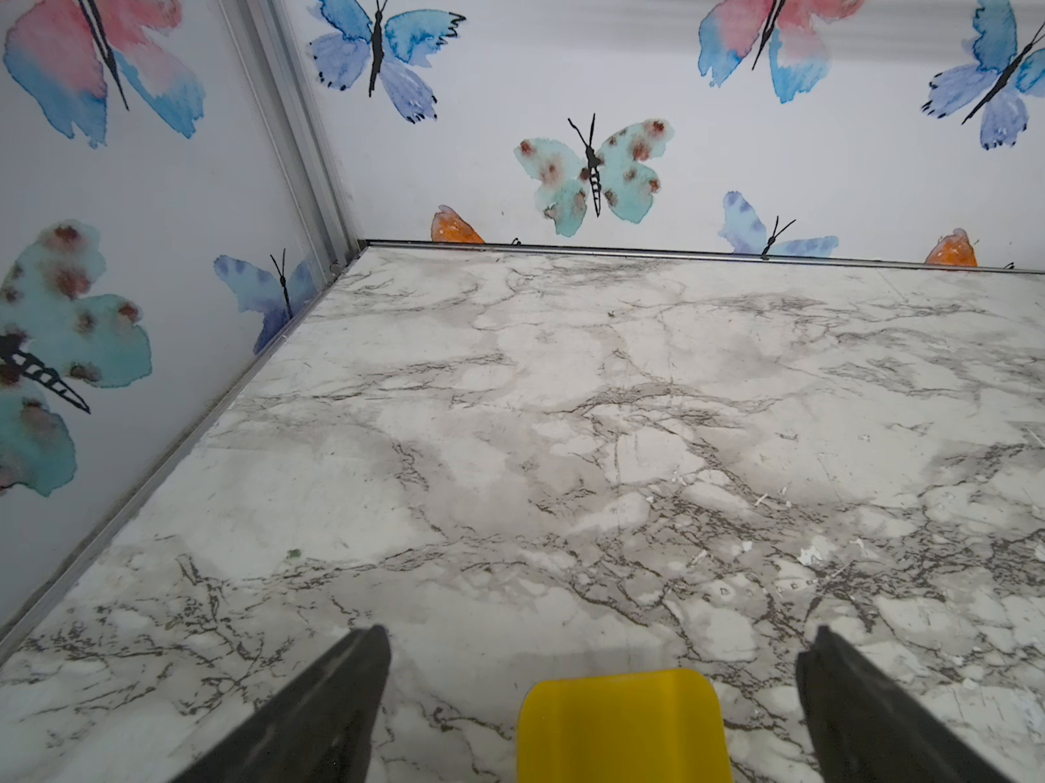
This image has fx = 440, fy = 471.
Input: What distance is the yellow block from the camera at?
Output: approximately 14.9 cm
